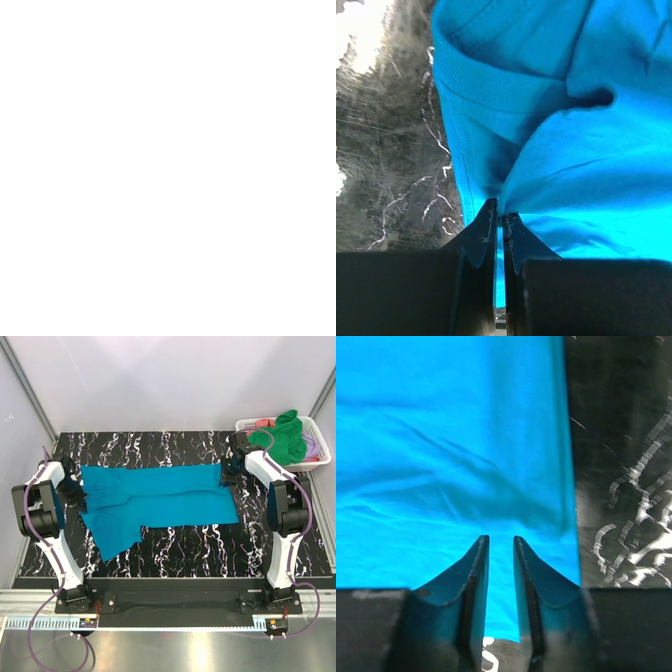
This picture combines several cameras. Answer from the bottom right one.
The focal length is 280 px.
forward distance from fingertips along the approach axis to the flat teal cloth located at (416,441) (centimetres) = 7.1
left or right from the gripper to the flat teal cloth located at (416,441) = left
